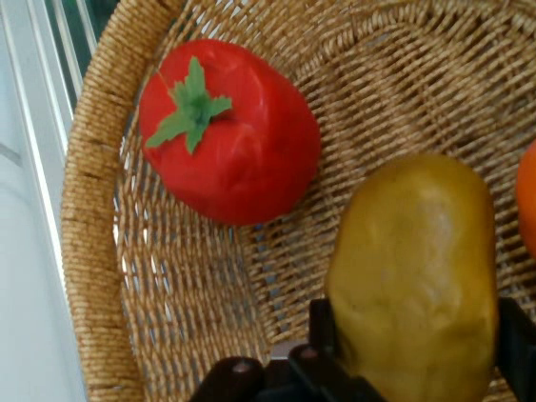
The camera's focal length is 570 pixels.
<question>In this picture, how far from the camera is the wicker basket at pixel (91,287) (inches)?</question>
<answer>9.5 in</answer>
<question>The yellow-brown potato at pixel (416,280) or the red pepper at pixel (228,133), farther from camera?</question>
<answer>the red pepper</answer>
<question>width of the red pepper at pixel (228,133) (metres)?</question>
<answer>0.077 m</answer>
